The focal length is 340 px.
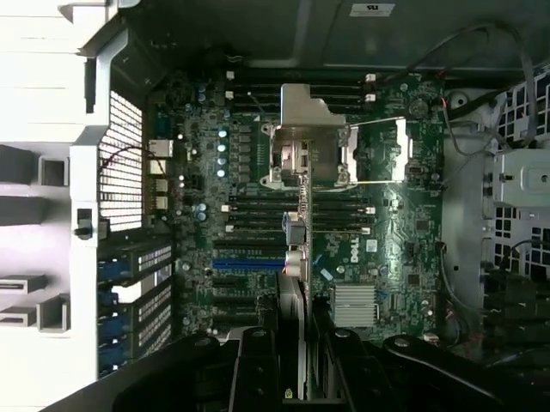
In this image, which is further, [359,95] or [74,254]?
[359,95]

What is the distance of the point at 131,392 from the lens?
3.02 inches

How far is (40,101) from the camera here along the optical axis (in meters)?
0.381

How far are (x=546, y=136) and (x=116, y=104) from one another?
1.204 ft

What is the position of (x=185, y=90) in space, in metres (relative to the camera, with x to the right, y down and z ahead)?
(-0.095, -0.128, 0.360)

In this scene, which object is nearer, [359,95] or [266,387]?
[266,387]

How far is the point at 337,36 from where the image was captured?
292 millimetres

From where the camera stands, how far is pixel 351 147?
0.348 metres

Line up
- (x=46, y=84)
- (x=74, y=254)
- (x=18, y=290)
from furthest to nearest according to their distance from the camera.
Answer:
(x=46, y=84) > (x=18, y=290) > (x=74, y=254)

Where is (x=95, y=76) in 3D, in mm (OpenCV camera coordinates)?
(-121, -90, 227)

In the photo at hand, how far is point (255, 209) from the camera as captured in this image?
14.11 inches

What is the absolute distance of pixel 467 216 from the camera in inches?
14.76

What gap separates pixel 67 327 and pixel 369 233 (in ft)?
1.076

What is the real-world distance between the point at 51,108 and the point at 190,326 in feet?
0.957

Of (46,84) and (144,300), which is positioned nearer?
(144,300)

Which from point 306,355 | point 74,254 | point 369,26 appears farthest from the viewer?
point 369,26

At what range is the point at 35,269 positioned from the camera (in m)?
0.378

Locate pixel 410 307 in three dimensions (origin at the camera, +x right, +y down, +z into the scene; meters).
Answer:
(0.146, 0.105, 0.362)

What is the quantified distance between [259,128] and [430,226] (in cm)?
21.0

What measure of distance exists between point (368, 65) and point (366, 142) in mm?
78

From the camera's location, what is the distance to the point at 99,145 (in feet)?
0.702

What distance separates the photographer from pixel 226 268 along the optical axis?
0.357m

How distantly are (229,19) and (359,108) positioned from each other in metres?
0.158
